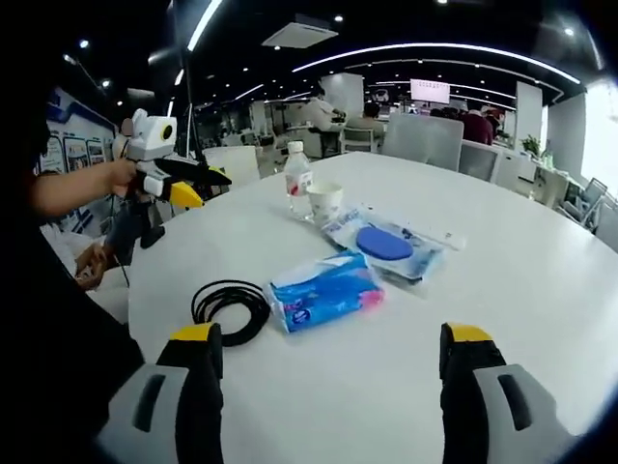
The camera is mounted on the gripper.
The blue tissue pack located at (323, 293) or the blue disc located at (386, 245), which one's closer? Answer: Pretty sure it's the blue tissue pack.
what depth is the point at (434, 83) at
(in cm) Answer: Maybe 208.5 cm.
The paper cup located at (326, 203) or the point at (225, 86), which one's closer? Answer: The paper cup located at (326, 203) is nearer the lens.
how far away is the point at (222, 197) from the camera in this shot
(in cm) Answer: Its depth is about 68.2 cm.
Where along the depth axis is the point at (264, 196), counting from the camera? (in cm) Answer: 63.8 cm from the camera.
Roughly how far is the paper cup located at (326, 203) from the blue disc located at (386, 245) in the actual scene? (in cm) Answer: 14.4 cm or so.
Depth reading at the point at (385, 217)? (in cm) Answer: It's 46.8 cm away.
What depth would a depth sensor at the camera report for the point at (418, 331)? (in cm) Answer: Roughly 22.5 cm from the viewpoint.
